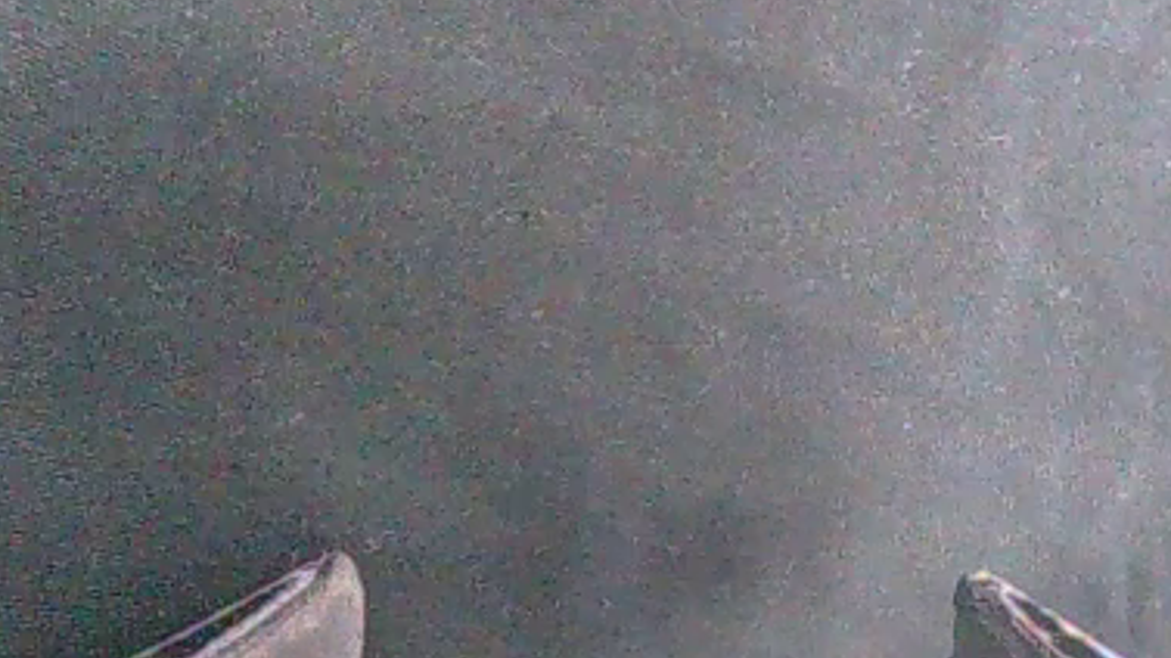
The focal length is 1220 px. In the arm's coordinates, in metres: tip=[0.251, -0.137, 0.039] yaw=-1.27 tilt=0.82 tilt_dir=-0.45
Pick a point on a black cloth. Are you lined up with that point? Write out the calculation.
Black cloth: at (688, 184)
Going straight down, the gripper lands at: (544, 531)
Offset right in the image: about 0.023 m
Offset up in the image: about 0.047 m
Image right, in the arm's axes = (cos(yaw), sin(yaw)) = (cos(-1.27), sin(-1.27)) = (0.296, -0.955)
Image up, in the arm's axes = (-sin(yaw), cos(yaw)) = (0.955, 0.296)
Move = offset right * image right + offset up * image up = 0.023 * (0.296, -0.955) + 0.047 * (0.955, 0.296) = (0.052, -0.008) m
Goal = tip + move = (0.251, -0.137) + (0.052, -0.008) = (0.303, -0.145) m
Distance to move = sqrt(0.052^2 + (-0.008)^2) = 0.053 m
Lined up (within 0.02 m)? 0.053 >= 0.02, so no
